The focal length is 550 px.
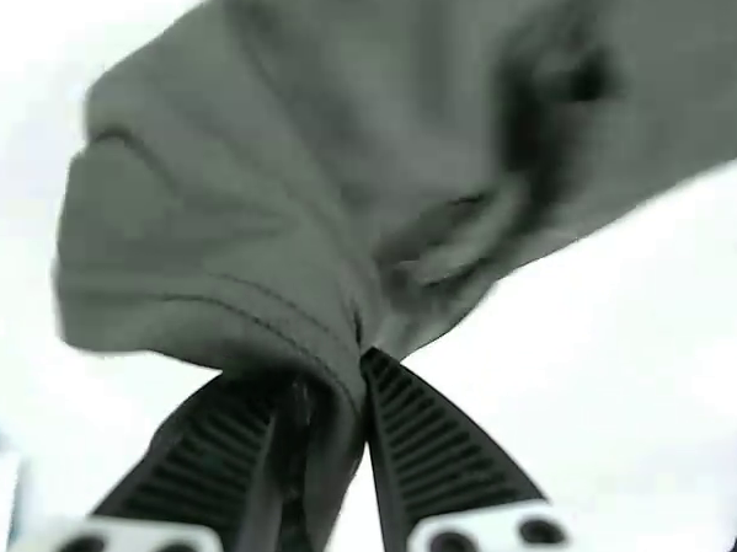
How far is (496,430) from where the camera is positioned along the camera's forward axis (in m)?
0.246

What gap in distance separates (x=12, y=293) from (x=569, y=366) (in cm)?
23.1

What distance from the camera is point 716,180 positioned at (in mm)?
209

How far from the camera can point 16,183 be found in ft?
0.687

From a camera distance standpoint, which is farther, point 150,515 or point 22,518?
point 22,518

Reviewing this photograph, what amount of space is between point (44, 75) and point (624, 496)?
0.294 m

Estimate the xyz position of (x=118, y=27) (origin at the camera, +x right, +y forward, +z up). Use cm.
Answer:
(-8.7, 19.3, 8.6)

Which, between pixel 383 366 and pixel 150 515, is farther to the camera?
pixel 383 366

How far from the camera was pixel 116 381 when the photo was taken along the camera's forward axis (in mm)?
237

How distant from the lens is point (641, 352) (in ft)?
0.764

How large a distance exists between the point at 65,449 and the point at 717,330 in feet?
0.931

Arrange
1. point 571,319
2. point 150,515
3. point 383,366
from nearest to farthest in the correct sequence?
point 150,515 → point 383,366 → point 571,319

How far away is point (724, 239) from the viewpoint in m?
0.217

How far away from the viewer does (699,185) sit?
20.9 cm

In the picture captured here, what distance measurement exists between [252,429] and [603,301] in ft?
0.570

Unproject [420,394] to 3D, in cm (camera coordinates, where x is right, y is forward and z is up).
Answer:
(1.0, 10.8, -2.3)

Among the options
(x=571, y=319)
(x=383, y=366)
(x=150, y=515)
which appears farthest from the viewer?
(x=571, y=319)

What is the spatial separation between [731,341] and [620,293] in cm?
5.3

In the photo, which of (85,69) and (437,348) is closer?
(85,69)

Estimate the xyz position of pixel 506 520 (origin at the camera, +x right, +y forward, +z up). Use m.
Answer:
(0.019, 0.076, -0.033)

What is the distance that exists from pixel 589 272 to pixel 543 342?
0.034 m

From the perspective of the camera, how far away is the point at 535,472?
0.252m

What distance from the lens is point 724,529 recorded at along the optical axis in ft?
0.855
